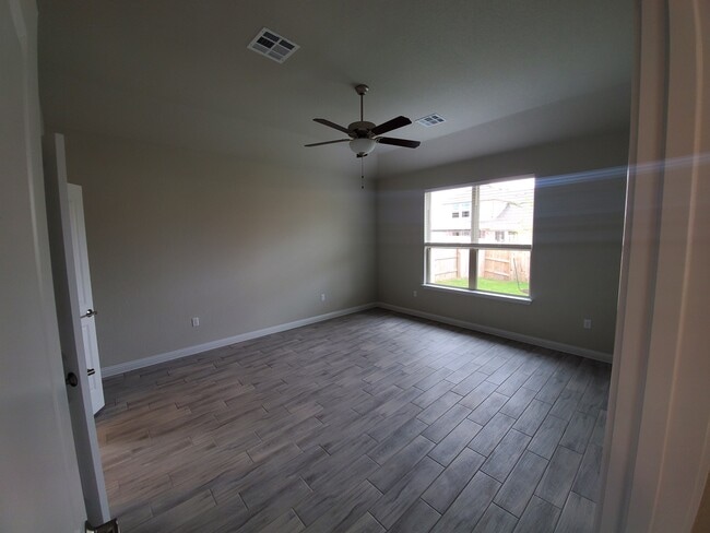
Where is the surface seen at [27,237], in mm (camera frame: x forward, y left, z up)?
(429, 510, 45)

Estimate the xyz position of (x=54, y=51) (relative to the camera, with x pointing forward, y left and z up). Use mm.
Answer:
(2096, 2290, 1633)

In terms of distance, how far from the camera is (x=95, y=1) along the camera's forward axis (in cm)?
171

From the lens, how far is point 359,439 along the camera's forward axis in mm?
2158

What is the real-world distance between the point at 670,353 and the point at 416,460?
1.98 m

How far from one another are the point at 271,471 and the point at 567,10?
3.64m

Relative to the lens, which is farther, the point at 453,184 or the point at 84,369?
the point at 453,184

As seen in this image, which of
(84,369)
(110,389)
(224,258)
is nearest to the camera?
(84,369)

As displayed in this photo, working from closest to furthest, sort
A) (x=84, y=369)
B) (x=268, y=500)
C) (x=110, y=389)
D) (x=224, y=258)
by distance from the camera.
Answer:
(x=84, y=369) → (x=268, y=500) → (x=110, y=389) → (x=224, y=258)

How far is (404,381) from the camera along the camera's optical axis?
9.77 feet

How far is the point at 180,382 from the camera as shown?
3057 millimetres

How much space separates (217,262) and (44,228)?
11.9 ft

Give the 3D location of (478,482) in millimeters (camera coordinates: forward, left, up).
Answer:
(1771, -797, -1388)

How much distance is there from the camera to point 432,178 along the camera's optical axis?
16.1 ft

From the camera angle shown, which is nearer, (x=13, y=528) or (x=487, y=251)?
(x=13, y=528)

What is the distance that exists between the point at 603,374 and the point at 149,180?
5.76 meters

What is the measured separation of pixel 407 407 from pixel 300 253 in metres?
3.14

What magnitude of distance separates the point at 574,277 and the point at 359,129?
328 cm

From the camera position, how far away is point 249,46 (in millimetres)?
2102

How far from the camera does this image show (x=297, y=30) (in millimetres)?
1950

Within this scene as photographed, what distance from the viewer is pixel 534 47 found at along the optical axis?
84.1 inches

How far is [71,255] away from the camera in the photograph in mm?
1145

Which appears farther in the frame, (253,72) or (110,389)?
(110,389)
